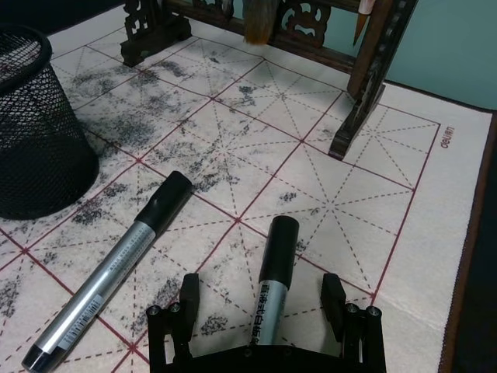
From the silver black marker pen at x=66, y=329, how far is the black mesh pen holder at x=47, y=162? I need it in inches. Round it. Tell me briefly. Roughly 4 in.
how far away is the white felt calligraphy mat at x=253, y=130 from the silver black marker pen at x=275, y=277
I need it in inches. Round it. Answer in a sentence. I'd say 6 in.
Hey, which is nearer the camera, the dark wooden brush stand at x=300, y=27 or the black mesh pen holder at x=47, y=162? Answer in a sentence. The black mesh pen holder sits closer.
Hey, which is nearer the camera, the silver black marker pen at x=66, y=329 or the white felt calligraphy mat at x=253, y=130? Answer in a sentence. Pretty sure it's the silver black marker pen.
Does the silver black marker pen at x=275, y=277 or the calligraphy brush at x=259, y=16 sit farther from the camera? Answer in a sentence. That would be the calligraphy brush.
